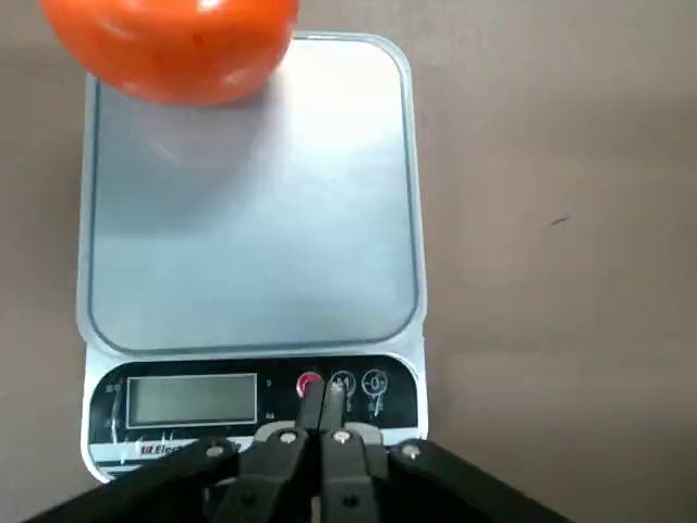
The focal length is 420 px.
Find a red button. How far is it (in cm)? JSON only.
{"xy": [309, 384], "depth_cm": 14.9}
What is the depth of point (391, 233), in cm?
18.4
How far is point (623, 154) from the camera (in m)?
0.246
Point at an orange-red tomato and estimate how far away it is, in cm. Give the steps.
Location: (174, 43)
Edge pixels: (70, 52), (285, 52)
Apparent span = 285 - 70 = 215 px
True span ≈ 7.0 cm
Distance from the camera = focal length * true span / apparent span = 420 * 7.0 / 215 = 13.7 cm
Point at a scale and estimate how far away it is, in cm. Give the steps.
Location: (252, 206)
Edge pixels: (78, 266), (422, 241)
Apparent span = sqrt((422 - 78)^2 + (266 - 241)^2) = 345 px
True span ≈ 14.2 cm
Distance from the camera = focal length * true span / apparent span = 420 * 14.2 / 345 = 17.3 cm
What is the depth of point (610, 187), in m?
0.241
